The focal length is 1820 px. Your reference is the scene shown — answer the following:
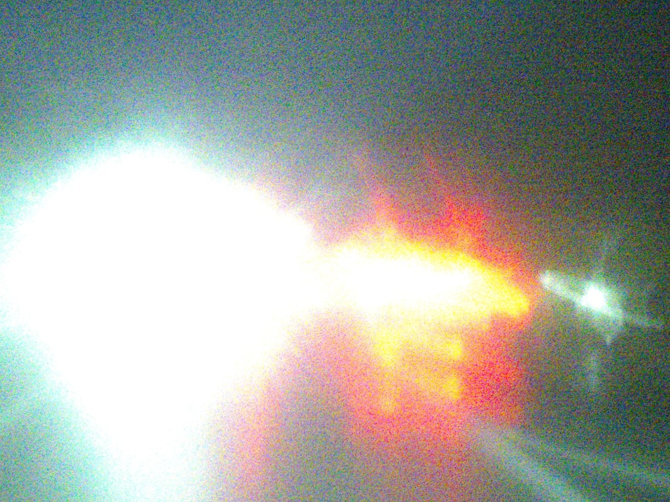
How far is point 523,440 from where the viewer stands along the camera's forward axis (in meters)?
13.4

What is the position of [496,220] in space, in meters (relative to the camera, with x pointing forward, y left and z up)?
(35.04, -3.10, 0.57)

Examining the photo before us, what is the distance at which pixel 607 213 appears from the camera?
32893mm

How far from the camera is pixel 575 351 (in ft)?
108

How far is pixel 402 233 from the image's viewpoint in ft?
115

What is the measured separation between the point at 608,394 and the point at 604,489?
22537 millimetres

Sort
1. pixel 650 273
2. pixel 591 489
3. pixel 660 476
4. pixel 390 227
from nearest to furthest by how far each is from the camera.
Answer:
1. pixel 591 489
2. pixel 660 476
3. pixel 650 273
4. pixel 390 227

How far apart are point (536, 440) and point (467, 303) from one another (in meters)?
21.7

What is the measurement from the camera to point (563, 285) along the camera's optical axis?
3297 centimetres

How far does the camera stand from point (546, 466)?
11.5 meters

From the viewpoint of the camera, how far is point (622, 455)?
1275 cm

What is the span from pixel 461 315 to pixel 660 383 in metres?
4.33

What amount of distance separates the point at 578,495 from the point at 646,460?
180 centimetres

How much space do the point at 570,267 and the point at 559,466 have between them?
852 inches

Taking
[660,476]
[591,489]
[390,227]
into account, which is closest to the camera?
[591,489]

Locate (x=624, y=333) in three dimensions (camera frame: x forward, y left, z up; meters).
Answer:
(32.76, -5.18, -1.47)

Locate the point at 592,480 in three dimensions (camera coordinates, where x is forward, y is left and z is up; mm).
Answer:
(10817, -1522, -1349)

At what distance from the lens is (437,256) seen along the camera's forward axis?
115ft

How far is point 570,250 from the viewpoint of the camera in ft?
108

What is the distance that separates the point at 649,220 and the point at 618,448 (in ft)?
66.7

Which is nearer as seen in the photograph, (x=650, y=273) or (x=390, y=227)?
(x=650, y=273)

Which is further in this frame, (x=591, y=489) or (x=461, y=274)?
(x=461, y=274)

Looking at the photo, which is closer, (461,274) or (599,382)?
(599,382)
